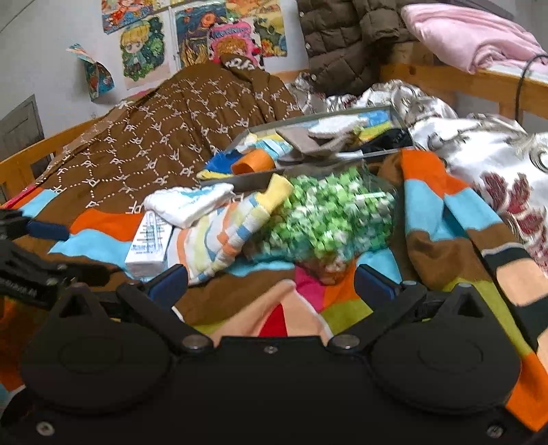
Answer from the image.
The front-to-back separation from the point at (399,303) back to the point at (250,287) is 242 mm.
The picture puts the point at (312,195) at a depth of 332 mm.
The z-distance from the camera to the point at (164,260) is 340 mm.
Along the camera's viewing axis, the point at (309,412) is 38 mm out.
